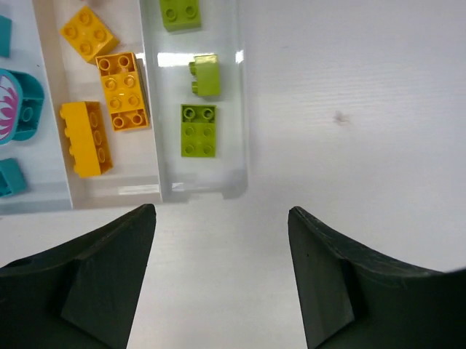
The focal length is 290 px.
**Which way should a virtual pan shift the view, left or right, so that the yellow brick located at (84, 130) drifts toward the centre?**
left

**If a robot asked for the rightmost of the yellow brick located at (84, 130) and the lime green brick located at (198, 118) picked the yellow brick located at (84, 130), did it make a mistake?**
yes

